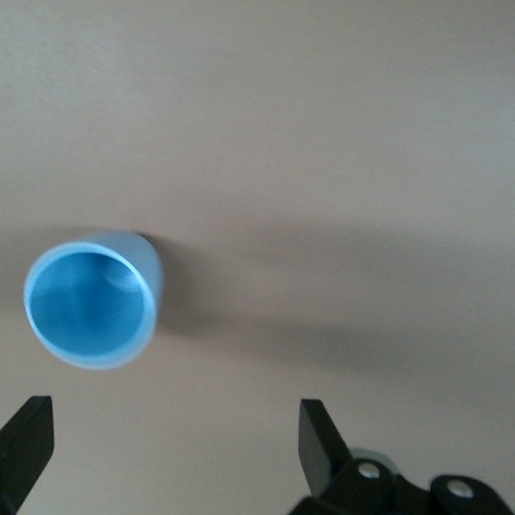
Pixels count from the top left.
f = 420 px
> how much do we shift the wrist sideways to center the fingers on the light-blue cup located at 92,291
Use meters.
0.080 left
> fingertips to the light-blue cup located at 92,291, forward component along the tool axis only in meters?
0.176
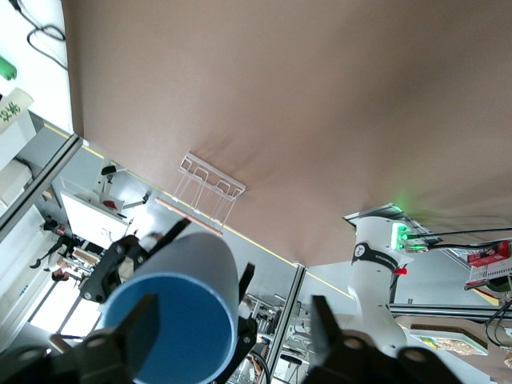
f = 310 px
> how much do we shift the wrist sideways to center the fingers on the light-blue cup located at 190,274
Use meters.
0.029 left
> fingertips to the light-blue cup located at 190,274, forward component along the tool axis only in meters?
0.022
